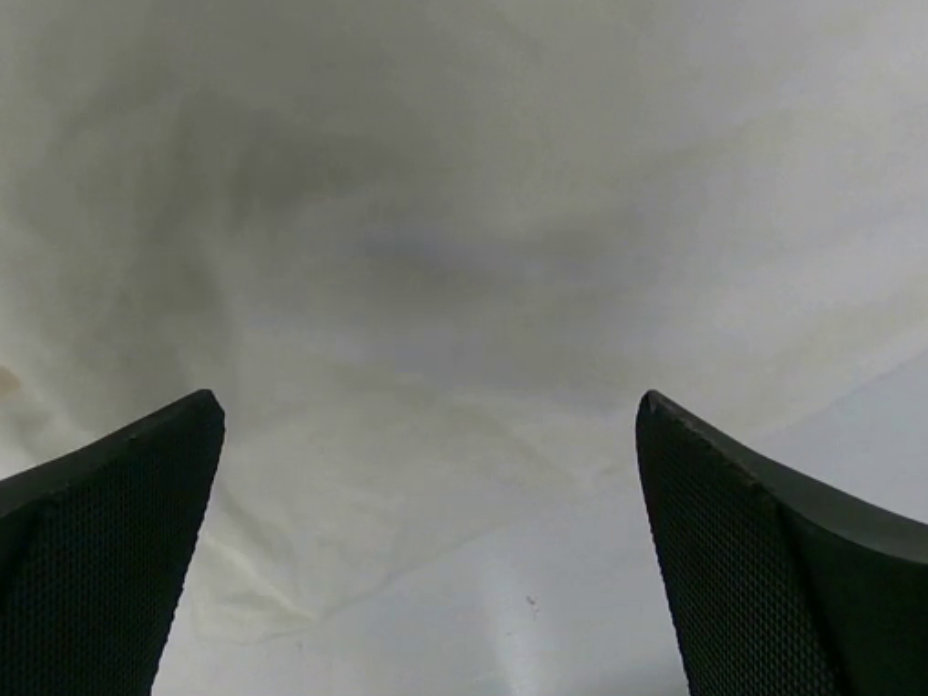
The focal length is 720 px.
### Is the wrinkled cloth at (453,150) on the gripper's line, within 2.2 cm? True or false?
false

